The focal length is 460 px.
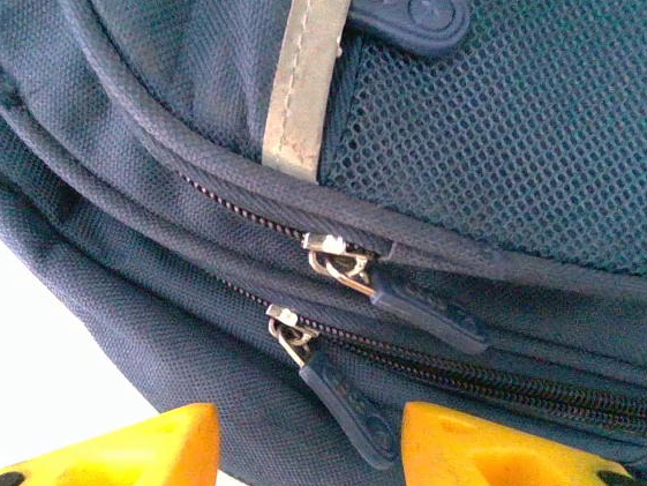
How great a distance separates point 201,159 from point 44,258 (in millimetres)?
50

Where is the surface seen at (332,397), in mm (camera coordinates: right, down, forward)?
(2, 34, 100)

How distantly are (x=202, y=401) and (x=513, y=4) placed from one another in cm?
10.1

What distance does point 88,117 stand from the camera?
8.7cm

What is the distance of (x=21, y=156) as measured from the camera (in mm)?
96

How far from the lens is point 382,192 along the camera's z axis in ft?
0.256

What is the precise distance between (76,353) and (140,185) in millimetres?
85

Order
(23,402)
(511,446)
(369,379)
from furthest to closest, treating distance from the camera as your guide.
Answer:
(23,402)
(369,379)
(511,446)

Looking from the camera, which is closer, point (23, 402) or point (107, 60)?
point (107, 60)

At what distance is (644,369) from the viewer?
10.4 centimetres

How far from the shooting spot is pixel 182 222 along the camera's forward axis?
0.297 feet

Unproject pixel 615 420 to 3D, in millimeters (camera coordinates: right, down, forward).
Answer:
(69, 42, 107)

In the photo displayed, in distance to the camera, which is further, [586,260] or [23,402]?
[23,402]

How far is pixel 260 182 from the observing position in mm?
74

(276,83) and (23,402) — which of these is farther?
(23,402)

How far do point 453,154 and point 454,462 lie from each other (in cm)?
5.0

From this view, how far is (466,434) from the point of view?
7.6 centimetres

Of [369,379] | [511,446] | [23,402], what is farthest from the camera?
[23,402]

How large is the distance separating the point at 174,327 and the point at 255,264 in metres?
0.025

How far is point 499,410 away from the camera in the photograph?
107mm

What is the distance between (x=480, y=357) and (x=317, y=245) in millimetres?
50

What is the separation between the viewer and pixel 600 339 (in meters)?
0.100

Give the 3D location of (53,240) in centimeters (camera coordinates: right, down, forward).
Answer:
(-6.0, -0.1, 9.9)
